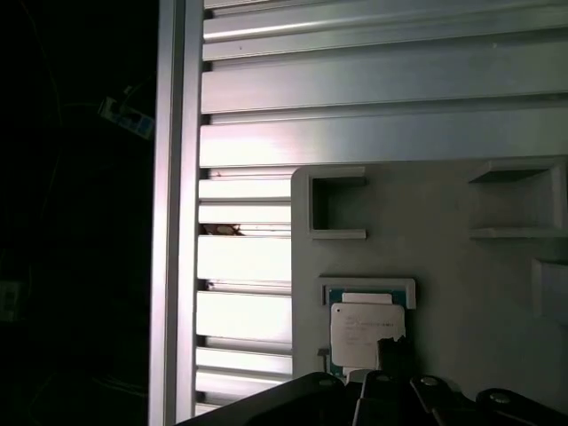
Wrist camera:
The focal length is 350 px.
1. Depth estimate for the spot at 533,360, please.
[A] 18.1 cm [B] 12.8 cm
[A] 18.1 cm
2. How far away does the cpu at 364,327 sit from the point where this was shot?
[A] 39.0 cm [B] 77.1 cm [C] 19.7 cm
[C] 19.7 cm
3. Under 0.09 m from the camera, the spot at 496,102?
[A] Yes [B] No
[B] No
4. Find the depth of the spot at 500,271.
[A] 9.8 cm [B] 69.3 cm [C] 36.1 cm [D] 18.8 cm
[D] 18.8 cm
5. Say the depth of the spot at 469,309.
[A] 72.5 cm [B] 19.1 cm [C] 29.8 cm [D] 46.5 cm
[B] 19.1 cm
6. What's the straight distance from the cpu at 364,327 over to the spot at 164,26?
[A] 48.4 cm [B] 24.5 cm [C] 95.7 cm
[B] 24.5 cm
